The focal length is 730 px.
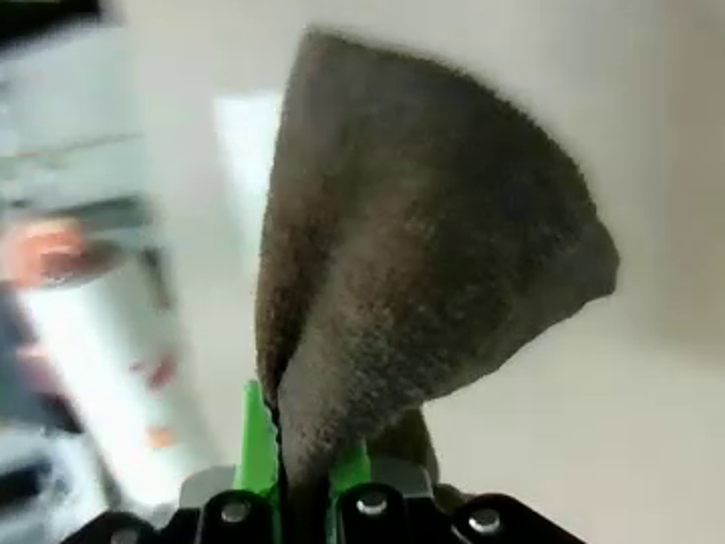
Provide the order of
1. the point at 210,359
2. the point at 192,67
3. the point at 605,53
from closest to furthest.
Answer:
the point at 605,53 < the point at 192,67 < the point at 210,359

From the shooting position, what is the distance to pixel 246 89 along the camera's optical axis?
565mm

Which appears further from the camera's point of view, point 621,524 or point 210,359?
point 210,359

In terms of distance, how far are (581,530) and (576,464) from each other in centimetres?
4.5

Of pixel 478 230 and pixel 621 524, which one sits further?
pixel 621 524

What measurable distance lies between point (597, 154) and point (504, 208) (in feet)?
0.752

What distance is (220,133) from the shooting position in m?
0.624

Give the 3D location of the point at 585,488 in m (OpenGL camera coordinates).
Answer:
(0.127, -0.123, -0.393)

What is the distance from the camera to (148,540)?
97 millimetres

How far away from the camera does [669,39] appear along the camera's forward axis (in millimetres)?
282

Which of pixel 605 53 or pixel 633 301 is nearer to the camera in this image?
pixel 605 53

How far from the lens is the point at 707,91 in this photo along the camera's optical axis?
276 millimetres

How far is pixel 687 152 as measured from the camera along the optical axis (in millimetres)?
292

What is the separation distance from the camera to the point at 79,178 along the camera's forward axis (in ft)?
9.775

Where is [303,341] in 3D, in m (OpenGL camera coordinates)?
(-0.010, -0.012, -0.127)

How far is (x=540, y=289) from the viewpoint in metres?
0.128

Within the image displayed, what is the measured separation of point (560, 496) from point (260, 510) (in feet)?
1.137

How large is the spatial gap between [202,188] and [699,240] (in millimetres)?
494

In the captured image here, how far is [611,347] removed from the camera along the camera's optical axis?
1.166ft

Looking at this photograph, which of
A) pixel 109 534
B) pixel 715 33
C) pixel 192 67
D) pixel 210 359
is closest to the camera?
pixel 109 534

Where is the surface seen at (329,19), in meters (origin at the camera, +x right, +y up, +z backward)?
(-0.020, 0.164, -0.458)

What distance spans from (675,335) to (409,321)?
245mm

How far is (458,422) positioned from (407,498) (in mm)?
372
